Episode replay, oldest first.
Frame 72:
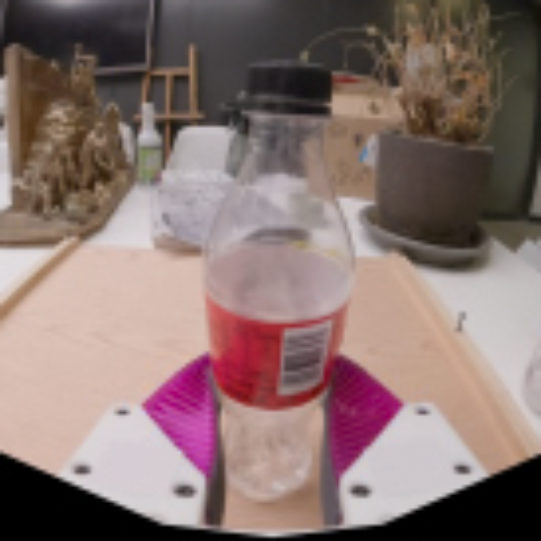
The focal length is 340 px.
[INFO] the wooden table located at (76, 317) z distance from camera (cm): 36
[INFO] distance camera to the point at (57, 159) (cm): 53
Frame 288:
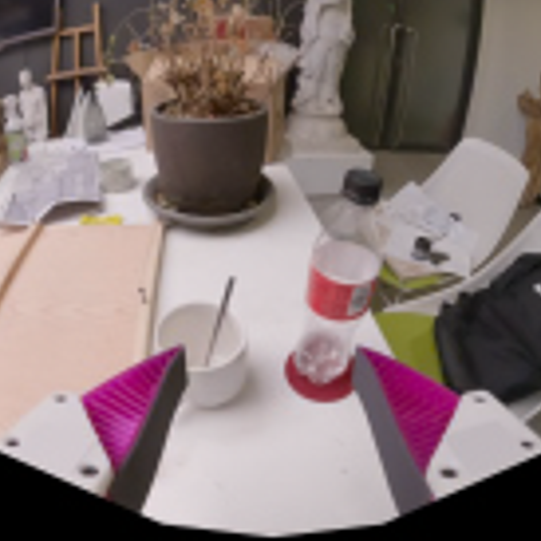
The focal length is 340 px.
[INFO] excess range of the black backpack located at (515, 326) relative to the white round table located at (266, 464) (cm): 33
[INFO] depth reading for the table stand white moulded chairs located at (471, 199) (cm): 111
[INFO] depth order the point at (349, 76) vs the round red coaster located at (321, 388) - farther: point at (349, 76)
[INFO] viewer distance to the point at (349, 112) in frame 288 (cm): 301
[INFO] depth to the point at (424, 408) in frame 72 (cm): 10
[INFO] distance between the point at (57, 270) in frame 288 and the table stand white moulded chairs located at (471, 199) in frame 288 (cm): 129
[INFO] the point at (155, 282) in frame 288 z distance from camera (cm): 49
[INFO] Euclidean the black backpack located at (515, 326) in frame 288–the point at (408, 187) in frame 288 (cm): 80
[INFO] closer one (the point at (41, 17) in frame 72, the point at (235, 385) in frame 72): point at (235, 385) in frame 72
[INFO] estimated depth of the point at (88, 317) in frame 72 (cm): 36
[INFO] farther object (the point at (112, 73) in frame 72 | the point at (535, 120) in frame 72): point at (535, 120) in frame 72
